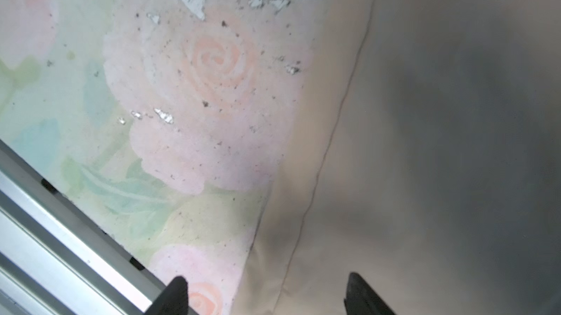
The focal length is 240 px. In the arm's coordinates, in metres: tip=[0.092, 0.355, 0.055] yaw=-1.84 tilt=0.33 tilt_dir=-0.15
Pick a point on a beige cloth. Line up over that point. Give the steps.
Beige cloth: pixel (432, 190)
Where the gripper would land: (262, 234)
Gap right in the picture ≈ 0.092 m
Gap up in the picture ≈ 0.023 m
Picture right, in the arm's axes = (cos(yaw), sin(yaw)) = (cos(-1.84), sin(-1.84)) = (-0.266, -0.964)
Picture up, in the arm's axes = (-sin(yaw), cos(yaw)) = (0.964, -0.266)
Move = gap right × picture right + gap up × picture up = 0.092 × (-0.266, -0.964) + 0.023 × (0.964, -0.266) = (-0.002, -0.095) m
New position = tip + move = (0.092, 0.355) + (-0.002, -0.095) = (0.090, 0.260) m
Length of the move = √((-0.002)² + (-0.095)²) = 0.095 m
Lined up before the move (within 0.02 m)? 0.095 ≥ 0.02, so no
